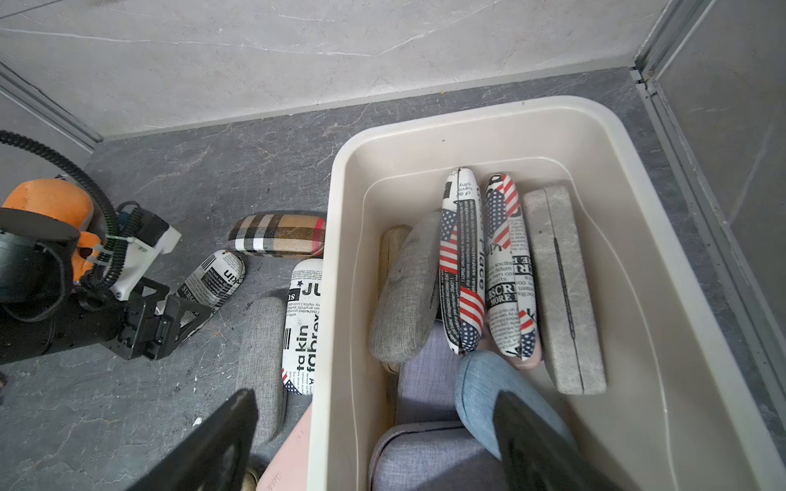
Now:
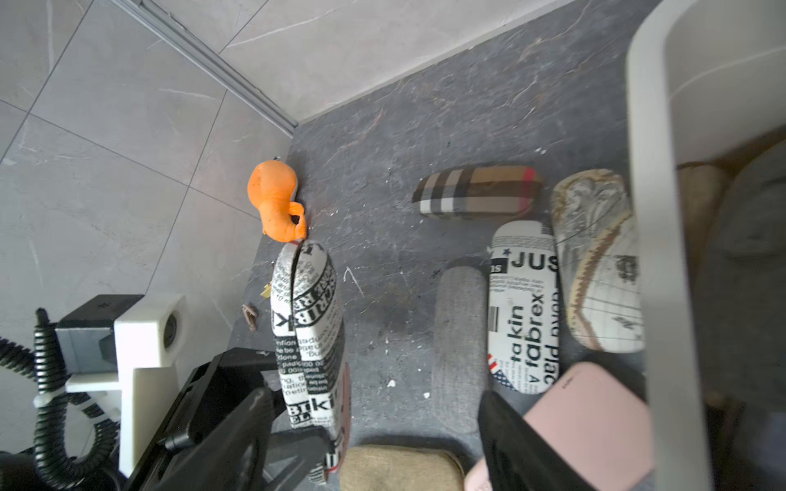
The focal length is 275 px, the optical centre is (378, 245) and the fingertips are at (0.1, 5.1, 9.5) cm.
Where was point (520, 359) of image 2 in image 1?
[303, 367]
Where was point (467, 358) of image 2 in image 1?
[264, 376]
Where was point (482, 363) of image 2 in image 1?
[276, 377]
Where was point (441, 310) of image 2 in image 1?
[247, 338]
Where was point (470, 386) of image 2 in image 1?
[265, 400]
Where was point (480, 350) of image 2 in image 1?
[275, 367]
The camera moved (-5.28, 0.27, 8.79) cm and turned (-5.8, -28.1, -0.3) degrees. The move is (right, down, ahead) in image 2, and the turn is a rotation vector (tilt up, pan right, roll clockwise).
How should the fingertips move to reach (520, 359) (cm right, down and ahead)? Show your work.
Match in image 1: (303, 367)
Lens distortion: small
With the camera's turn undone = (303, 367) rotated by (5.8, 28.1, 0.3) degrees = (440, 334)
Disparity in x = 440 - 520 = -80 px
Pixels from centre = 440 - 378 = 62 px
Depth = (focal length · move right - pixels from centre · move ahead) / disparity = (275 · (-5.28) - 62 · 8.79) / (-80) = (-1452 - 544.98) / (-80) = -1996.98 / (-80) = 25.0 cm
Right of the camera ≈ 12.9 cm
Down from the camera ≈ 9.6 cm
From the fingertips = (right, down, depth) - fingertips = (12.9, 9.6, 25.0) - (0.1, 5.1, 9.5) = (12.8, 4.5, 15.5) cm
Would closing now pinch that exact spot? no
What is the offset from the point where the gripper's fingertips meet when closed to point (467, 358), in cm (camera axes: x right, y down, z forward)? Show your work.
Match in image 1: (264, 376)
Lens distortion: small
With the camera's turn undone = (264, 376) rotated by (5.8, 28.1, 0.3) degrees = (406, 335)
Disparity in x = 406 - 467 = -61 px
Pixels from centre = 406 - 378 = 28 px
Depth = (focal length · move right - pixels from centre · move ahead) / disparity = (275 · (-5.28) - 28 · 8.79) / (-61) = (-1452 - 246.12) / (-61) = -1698.12 / (-61) = 27.8 cm
Right of the camera ≈ 9.1 cm
Down from the camera ≈ 10.7 cm
From the fingertips = (right, down, depth) - fingertips = (9.1, 10.7, 27.8) - (0.1, 5.1, 9.5) = (9.0, 5.6, 18.3) cm
Would closing now pinch that exact spot? no
